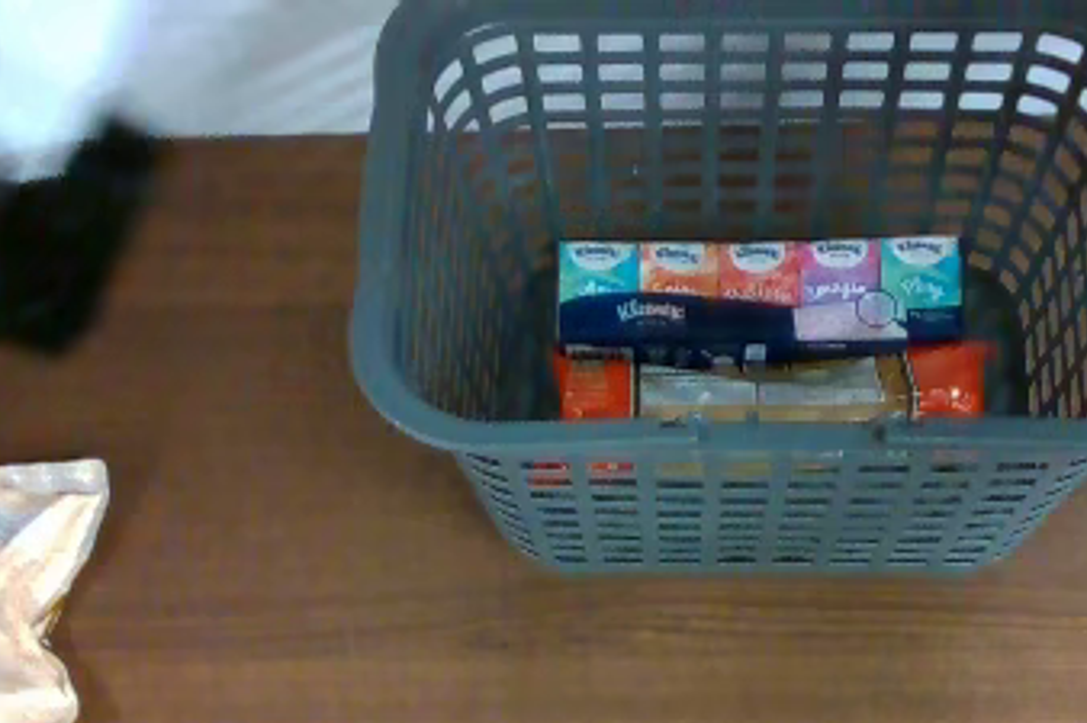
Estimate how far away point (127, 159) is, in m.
0.446
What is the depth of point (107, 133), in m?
0.441
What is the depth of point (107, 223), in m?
0.430
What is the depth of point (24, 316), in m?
0.444
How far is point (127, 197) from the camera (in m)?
0.426
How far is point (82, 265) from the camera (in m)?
0.437
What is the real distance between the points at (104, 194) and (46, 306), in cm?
4.2
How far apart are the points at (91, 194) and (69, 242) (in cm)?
1.7
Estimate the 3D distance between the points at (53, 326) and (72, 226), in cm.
3.4
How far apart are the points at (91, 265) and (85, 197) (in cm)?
2.1
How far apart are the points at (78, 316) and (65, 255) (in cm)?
2.0
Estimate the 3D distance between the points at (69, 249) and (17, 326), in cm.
3.2
